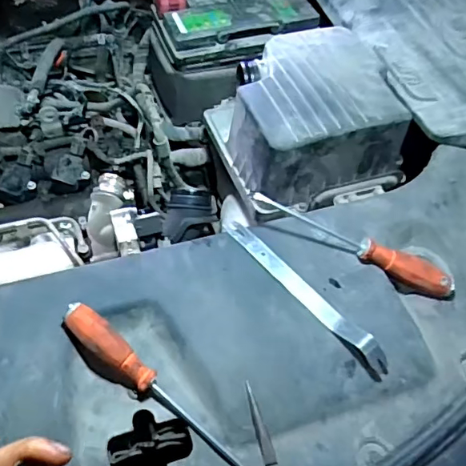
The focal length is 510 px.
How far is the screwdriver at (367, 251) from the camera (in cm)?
61.6
